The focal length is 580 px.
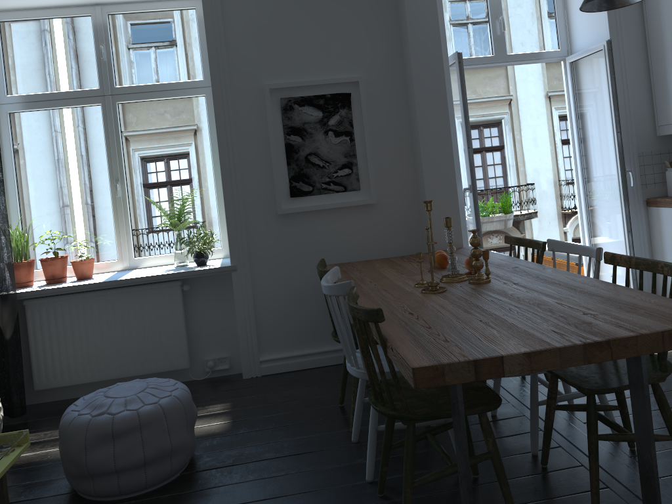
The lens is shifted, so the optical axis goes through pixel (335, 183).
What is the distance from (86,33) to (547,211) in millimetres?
11015

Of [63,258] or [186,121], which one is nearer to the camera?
[63,258]

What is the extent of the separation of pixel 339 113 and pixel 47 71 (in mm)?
2177

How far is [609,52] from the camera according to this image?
13.7 ft

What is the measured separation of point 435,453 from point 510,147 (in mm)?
11067

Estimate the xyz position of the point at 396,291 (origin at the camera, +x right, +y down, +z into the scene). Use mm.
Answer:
(281, 503, 2677)

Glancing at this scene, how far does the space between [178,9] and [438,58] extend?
1994mm

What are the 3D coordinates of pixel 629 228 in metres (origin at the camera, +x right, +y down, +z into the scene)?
(2.12, 0.33, 4.18)

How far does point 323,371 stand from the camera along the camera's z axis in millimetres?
3858

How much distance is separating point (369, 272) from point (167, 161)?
6.27ft

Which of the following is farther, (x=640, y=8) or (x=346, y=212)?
(x=640, y=8)

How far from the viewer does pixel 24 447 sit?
2256 mm

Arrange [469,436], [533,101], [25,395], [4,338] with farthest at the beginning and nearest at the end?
[533,101]
[25,395]
[4,338]
[469,436]

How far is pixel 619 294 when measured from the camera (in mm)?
2163

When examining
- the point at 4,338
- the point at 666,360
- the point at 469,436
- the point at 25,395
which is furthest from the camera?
the point at 25,395

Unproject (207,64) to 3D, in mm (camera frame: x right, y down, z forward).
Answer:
(-970, -896, 4371)

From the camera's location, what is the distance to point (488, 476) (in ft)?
7.65

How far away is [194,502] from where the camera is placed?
93.8 inches

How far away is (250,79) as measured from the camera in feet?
12.9

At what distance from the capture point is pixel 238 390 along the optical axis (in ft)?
12.0

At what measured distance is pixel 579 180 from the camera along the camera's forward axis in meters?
4.73

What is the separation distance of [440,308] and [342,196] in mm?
1828

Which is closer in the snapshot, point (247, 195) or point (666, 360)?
point (666, 360)
